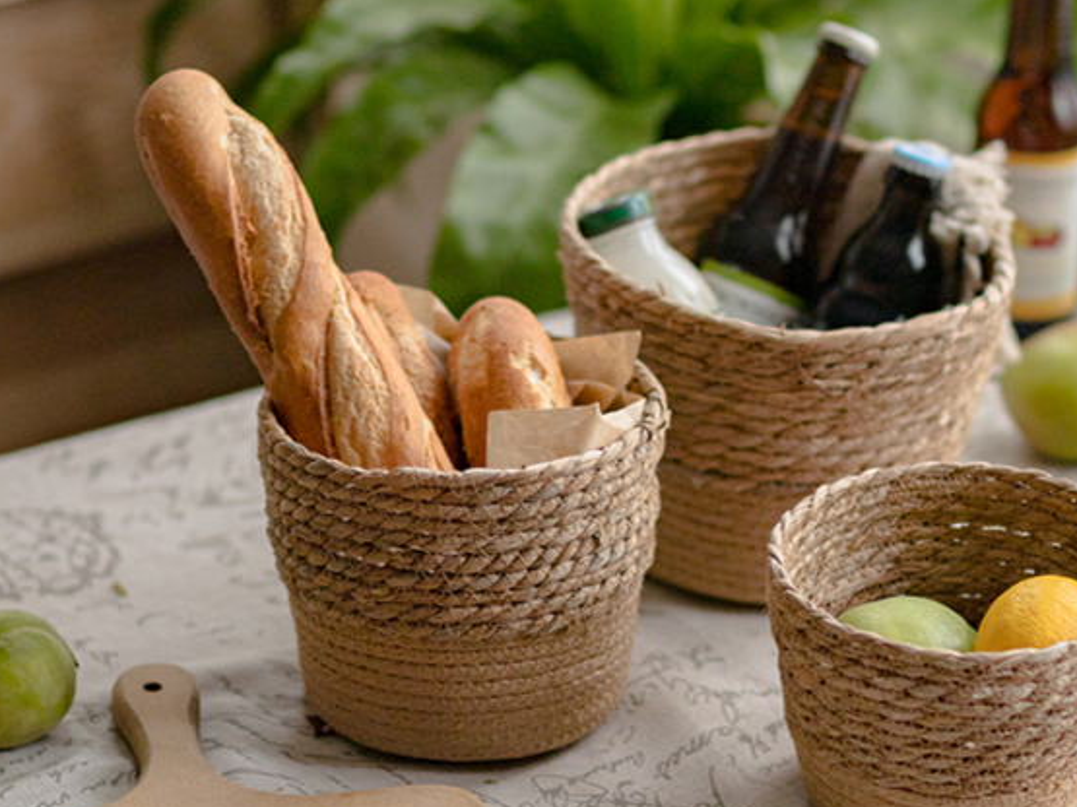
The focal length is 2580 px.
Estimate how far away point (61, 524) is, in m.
1.257
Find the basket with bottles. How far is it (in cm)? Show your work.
Position in the image: (810, 317)
Opposite edges: (682, 584), (872, 45)
Span in pixels = sqrt((872 - 682)^2 + (584 - 45)^2) = 572 px
Real span ≈ 26.2 cm
Distance from the camera = focal length * real span / span in pixels = 2580 * 26.2 / 572 = 118.2 cm
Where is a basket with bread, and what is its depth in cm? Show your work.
Position in the image: (422, 466)
Opposite edges: (177, 70), (585, 734)
Span in pixels = sqrt((585 - 177)^2 + (734 - 70)^2) = 779 px
Real span ≈ 31.6 cm
Distance from the camera = focal length * real span / span in pixels = 2580 * 31.6 / 779 = 104.7 cm
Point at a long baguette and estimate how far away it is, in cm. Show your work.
Position in the image: (282, 280)
Opposite edges: (158, 82), (394, 466)
Span in pixels = sqrt((394 - 158)^2 + (466 - 82)^2) = 451 px
Real span ≈ 18.2 cm
Distance from the camera = focal length * real span / span in pixels = 2580 * 18.2 / 451 = 104.1 cm
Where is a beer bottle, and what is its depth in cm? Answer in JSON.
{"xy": [1043, 121], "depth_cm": 140.6}
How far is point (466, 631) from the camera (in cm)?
104.4
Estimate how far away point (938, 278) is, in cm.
120.9
